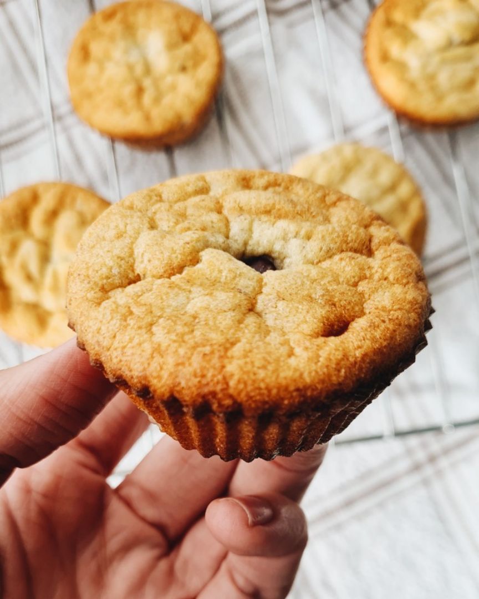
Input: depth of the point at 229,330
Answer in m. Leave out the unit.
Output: 0.235
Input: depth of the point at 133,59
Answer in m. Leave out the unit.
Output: 0.405
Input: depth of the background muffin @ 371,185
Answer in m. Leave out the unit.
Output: 0.381
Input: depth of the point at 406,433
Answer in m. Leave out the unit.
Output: 0.382
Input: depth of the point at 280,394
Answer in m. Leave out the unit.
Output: 0.230
